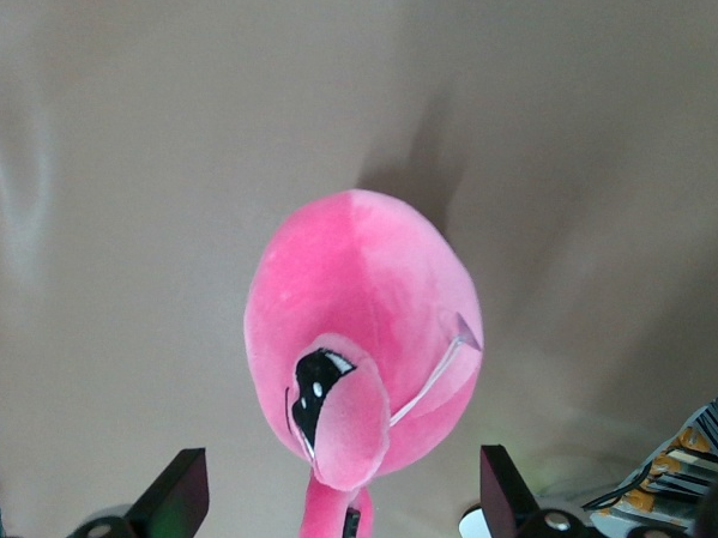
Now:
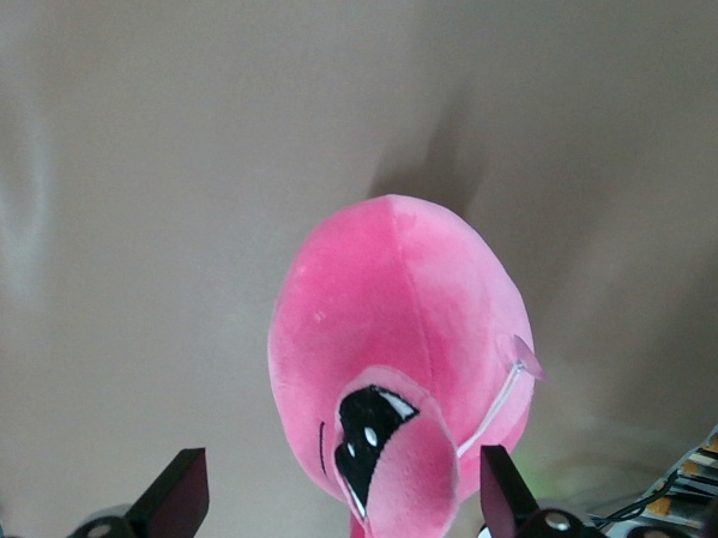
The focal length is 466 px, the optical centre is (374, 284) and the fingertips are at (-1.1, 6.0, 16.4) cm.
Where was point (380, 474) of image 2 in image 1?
[323, 419]
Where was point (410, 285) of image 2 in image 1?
[363, 267]
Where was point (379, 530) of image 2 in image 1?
[323, 466]
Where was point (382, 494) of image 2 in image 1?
[324, 434]
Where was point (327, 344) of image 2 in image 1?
[292, 319]
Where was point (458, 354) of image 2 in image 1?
[402, 326]
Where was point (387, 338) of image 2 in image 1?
[341, 313]
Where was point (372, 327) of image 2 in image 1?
[329, 304]
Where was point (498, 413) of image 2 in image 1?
[439, 379]
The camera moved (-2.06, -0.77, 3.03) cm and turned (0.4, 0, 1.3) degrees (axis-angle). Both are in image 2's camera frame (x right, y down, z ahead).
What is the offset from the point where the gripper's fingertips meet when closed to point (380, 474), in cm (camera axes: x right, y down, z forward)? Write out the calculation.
In image 1: (323, 419)
Lens distortion: small
With the camera's turn undone = (323, 419) rotated by (-0.4, 0, -1.3) degrees = (326, 424)
Parallax in x = 326 - 380 = -54 px
Pixels from centre = 326 - 374 = -48 px
Depth = (focal length * move right - pixels from centre * move ahead) / parallax = (466 * (-2.06) - (-48) * 3.03) / (-54) = (-959.96 - (-145.44)) / (-54) = -814.52 / (-54) = 15.1 cm
Right of the camera = (x - centre x) * depth / focal length = (380 - 374) * 15.1 / 466 = 0.2 cm
Down from the camera = (y - centre y) * depth / focal length = (474 - 284) * 15.1 / 466 = 6.2 cm
From the fingertips = (right, down, depth) - fingertips = (0.2, 6.2, 15.1) - (-1.1, 6.0, 16.4) = (1.3, 0.2, -1.3) cm
Between the fingers? yes
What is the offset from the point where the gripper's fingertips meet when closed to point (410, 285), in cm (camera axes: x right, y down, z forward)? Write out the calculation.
In image 1: (363, 267)
Lens distortion: small
With the camera's turn undone = (363, 267) rotated by (-0.4, 0, -1.3) degrees = (363, 271)
Parallax in x = 363 - 410 = -47 px
Pixels from centre = 363 - 374 = -11 px
Depth = (focal length * move right - pixels from centre * move ahead) / parallax = (466 * (-2.06) - (-11) * 3.03) / (-47) = (-959.96 - (-33.33)) / (-47) = -926.63 / (-47) = 19.7 cm
Right of the camera = (x - centre x) * depth / focal length = (410 - 374) * 19.7 / 466 = 1.5 cm
Down from the camera = (y - centre y) * depth / focal length = (285 - 284) * 19.7 / 466 = 0.0 cm
From the fingertips = (right, down, depth) - fingertips = (1.5, 0.0, 19.7) - (-1.1, 6.0, 16.4) = (2.6, -6.0, 3.3) cm
Between the fingers? no
